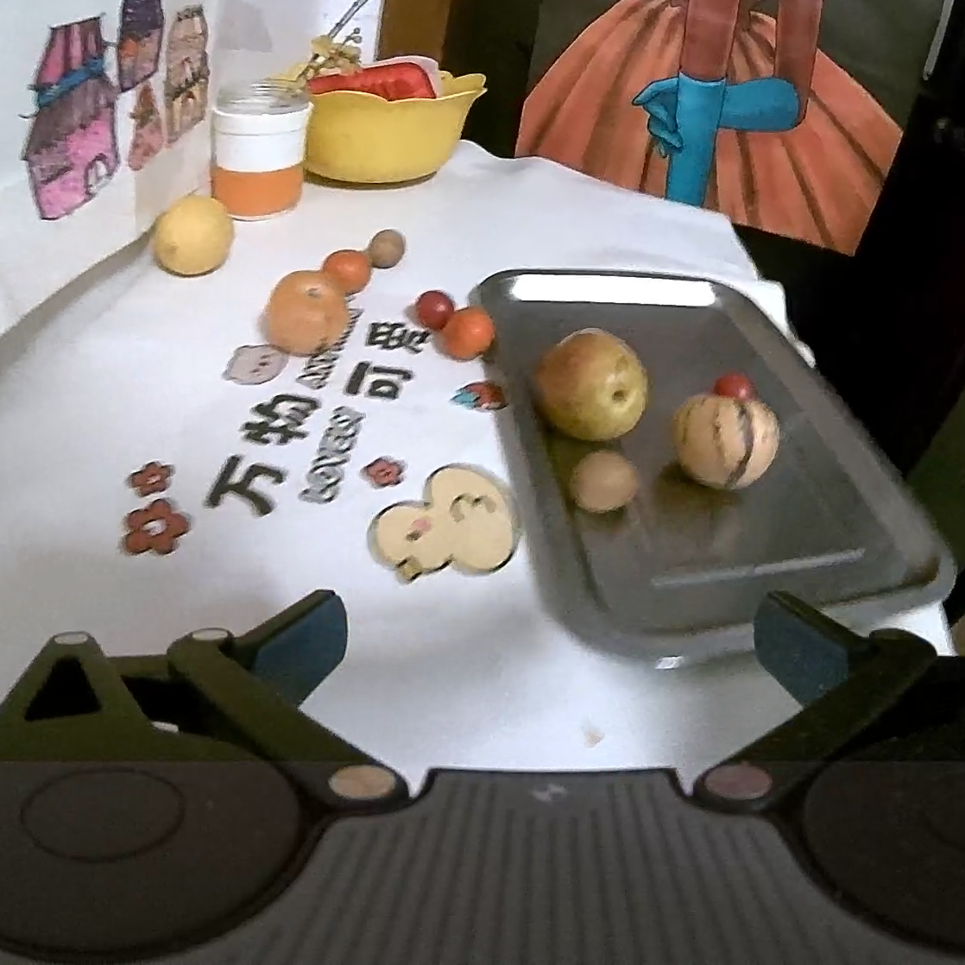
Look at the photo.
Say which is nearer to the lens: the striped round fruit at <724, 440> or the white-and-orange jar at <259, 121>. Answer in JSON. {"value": "striped round fruit"}
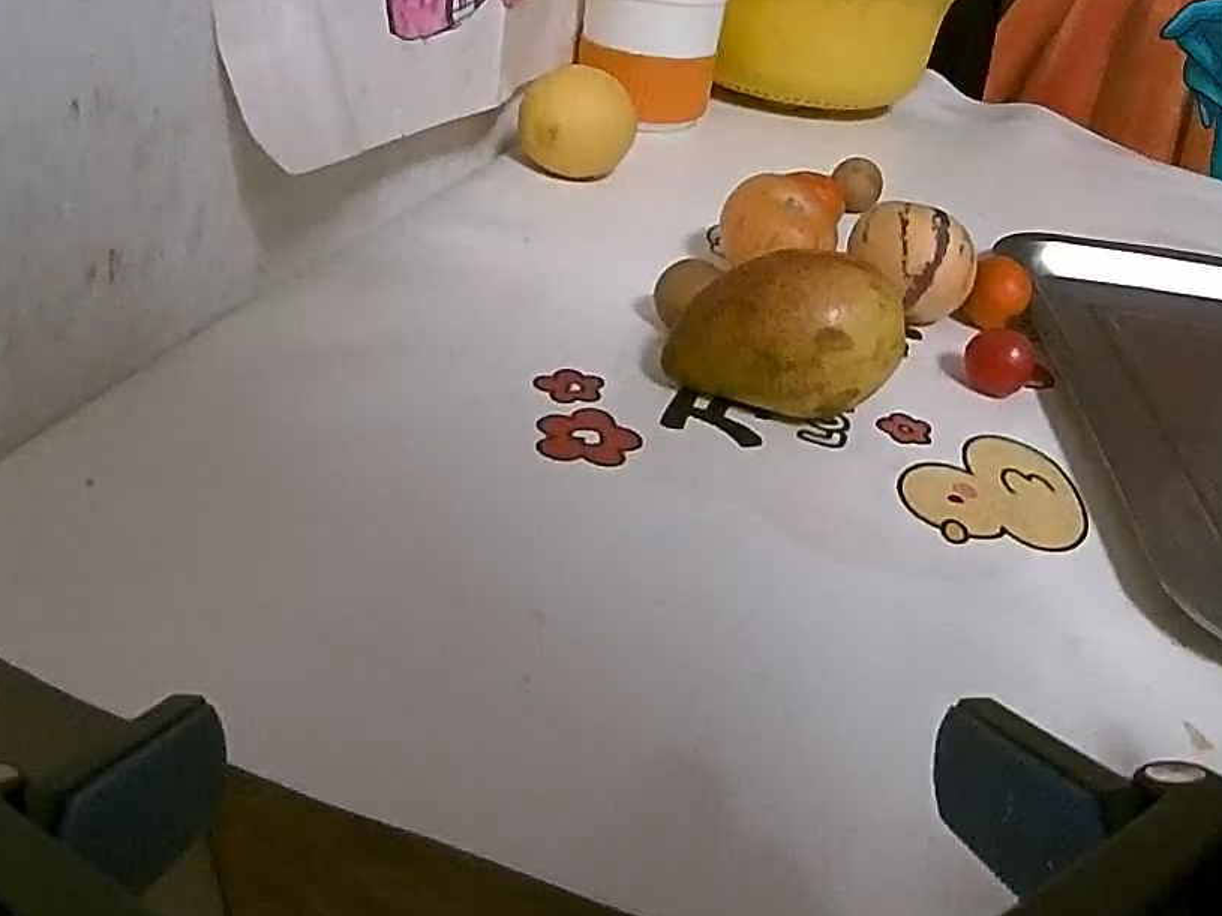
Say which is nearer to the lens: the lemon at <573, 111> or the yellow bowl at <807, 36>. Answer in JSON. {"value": "lemon"}
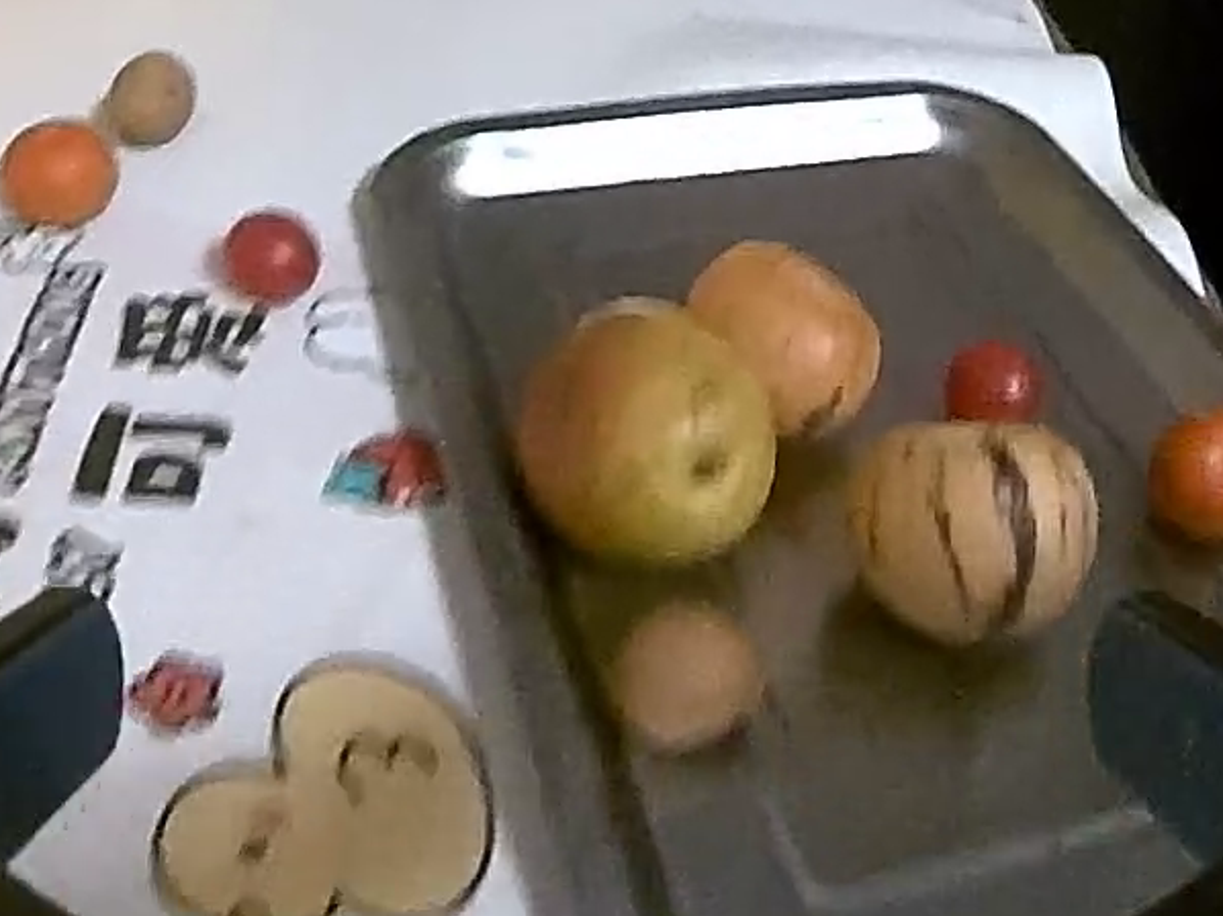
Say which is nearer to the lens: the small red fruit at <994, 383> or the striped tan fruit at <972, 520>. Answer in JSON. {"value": "striped tan fruit"}
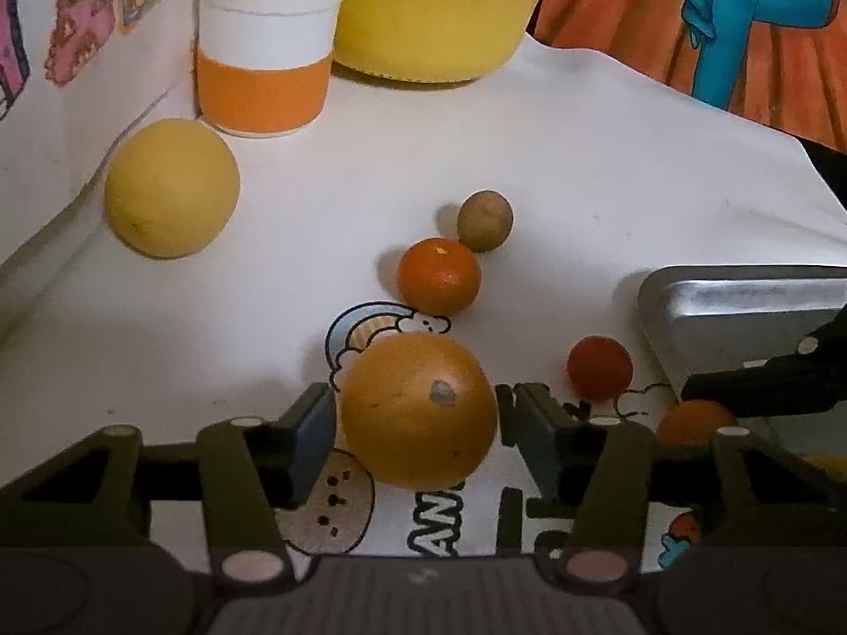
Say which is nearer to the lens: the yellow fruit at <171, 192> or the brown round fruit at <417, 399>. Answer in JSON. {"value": "brown round fruit"}
